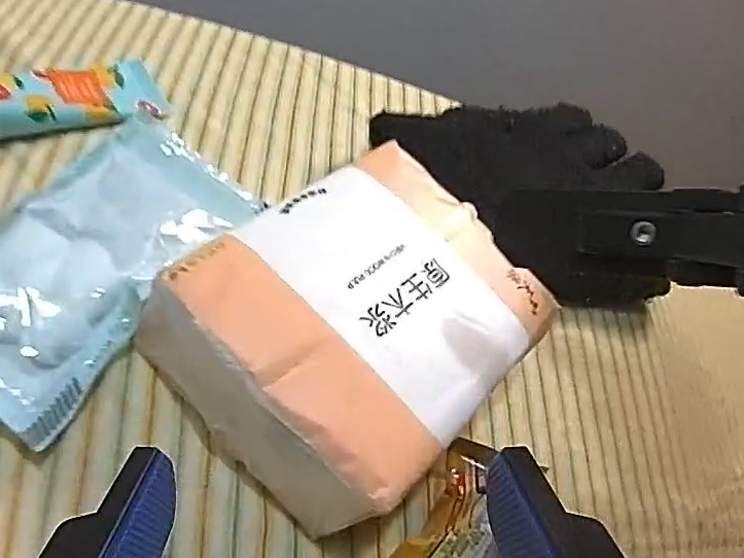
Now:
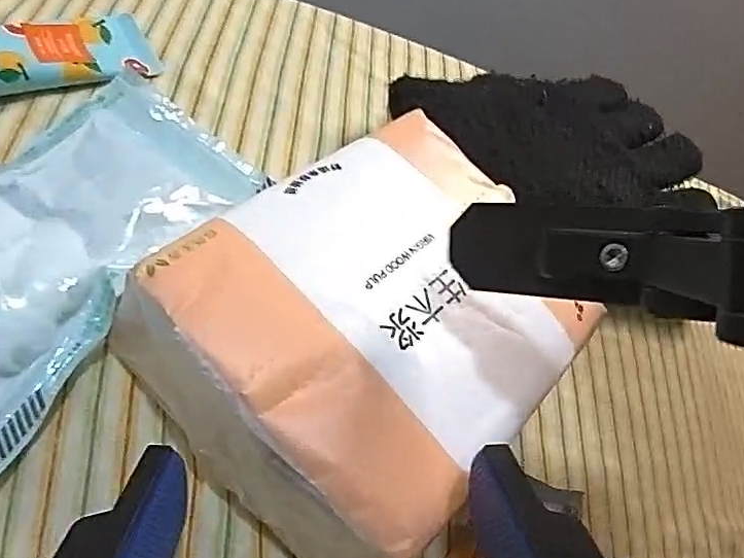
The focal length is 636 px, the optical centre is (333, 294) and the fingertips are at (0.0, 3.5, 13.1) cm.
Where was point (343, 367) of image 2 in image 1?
[331, 350]
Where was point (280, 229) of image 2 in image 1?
[276, 242]
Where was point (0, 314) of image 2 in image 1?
[41, 317]
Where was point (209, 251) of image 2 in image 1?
[219, 260]
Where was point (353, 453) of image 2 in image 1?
[340, 419]
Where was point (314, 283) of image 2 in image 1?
[305, 285]
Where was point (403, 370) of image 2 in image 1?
[381, 353]
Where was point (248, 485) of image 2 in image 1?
[254, 454]
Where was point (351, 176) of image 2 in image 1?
[335, 198]
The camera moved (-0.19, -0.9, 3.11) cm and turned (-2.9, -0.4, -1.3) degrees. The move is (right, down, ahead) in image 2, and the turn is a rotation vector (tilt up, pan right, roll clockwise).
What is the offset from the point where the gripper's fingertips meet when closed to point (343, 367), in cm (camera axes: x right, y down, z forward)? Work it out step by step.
In image 1: (331, 350)
Lens distortion: small
With the camera's turn undone = (331, 350) rotated by (2.9, 0.4, 1.3) degrees = (335, 318)
Disparity in y = 318 − 367 = -49 px
Pixels from centre = 318 − 294 = 24 px
Depth = (focal length × move down − pixels from centre × move ahead) ÷ disparity = (636 × (-0.9) − 24 × 3.11) ÷ (-49) = (-572.4 − 74.64) ÷ (-49) = -647.04 ÷ (-49) = 13.2 cm
Right of the camera = (x − centre x) × depth ÷ focal length = (343 − 333) × 13.2 ÷ 636 = 0.2 cm
Down from the camera = (y − centre y) × depth ÷ focal length = (367 − 294) × 13.2 ÷ 636 = 1.5 cm
From the fingertips = (right, down, depth) − fingertips = (0.2, 1.5, 13.2) − (0.0, 3.5, 13.1) = (0.2, -2.0, 0.1) cm
Between the fingers? no
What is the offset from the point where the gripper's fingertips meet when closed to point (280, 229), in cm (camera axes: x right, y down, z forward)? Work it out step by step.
In image 1: (276, 242)
Lens distortion: small
With the camera's turn undone = (276, 242) rotated by (2.9, 0.4, 1.3) degrees = (282, 208)
Disparity in y = 208 − 229 = -21 px
Pixels from centre = 208 − 294 = -86 px
Depth = (focal length × move down − pixels from centre × move ahead) ÷ disparity = (636 × (-0.9) − (-86) × 3.11) ÷ (-21) = (-572.4 − (-267.46)) ÷ (-21) = -304.94 ÷ (-21) = 14.5 cm
Right of the camera = (x − centre x) × depth ÷ focal length = (280 − 333) × 14.5 ÷ 636 = -1.2 cm
Down from the camera = (y − centre y) × depth ÷ focal length = (229 − 294) × 14.5 ÷ 636 = -1.5 cm
From the fingertips = (right, down, depth) − fingertips = (-1.2, -1.5, 14.5) − (0.0, 3.5, 13.1) = (-1.2, -5.0, 1.4) cm
Between the fingers? no
